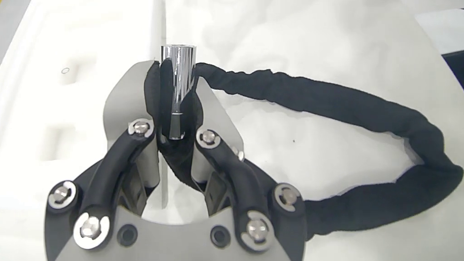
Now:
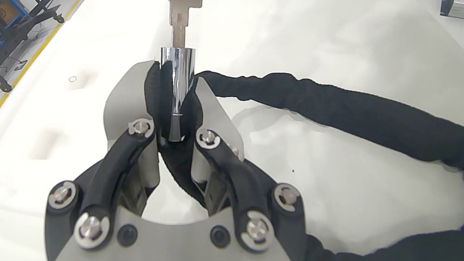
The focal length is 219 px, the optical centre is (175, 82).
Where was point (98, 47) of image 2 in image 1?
[85, 33]
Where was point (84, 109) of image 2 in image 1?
[90, 103]
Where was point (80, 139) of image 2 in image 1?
[96, 135]
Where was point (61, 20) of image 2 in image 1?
out of view
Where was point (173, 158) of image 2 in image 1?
on the gripper
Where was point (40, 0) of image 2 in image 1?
out of view
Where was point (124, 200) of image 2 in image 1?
on the gripper
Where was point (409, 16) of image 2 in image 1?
out of view
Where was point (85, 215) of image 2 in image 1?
on the gripper
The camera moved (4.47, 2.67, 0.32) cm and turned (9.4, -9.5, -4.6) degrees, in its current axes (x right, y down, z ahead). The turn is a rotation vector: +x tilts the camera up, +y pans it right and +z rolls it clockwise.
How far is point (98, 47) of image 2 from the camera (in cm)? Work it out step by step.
Same point in image 1: (85, 33)
Lens distortion: small
With the camera's turn undone = (85, 33) rotated by (-9.4, 9.5, 4.6) degrees = (129, 66)
Shift in x = 129 - 98 = 31 px
Pixels from centre = 129 - 175 = -46 px
Depth = (focal length * move right - pixels from centre * move ahead) / shift = (219 * 4.47 - (-46) * 0.32) / 31 = (978.93 - (-14.72)) / 31 = 993.65 / 31 = 32.1 cm
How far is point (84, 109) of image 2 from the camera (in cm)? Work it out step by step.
Same point in image 1: (90, 103)
Lens distortion: small
With the camera's turn undone = (90, 103) rotated by (-9.4, 9.5, 4.6) degrees = (125, 133)
Shift in x = 125 - 84 = 41 px
Pixels from centre = 125 - 175 = -50 px
Depth = (focal length * move right - pixels from centre * move ahead) / shift = (219 * 4.47 - (-50) * 0.32) / 41 = (978.93 - (-16)) / 41 = 994.93 / 41 = 24.3 cm
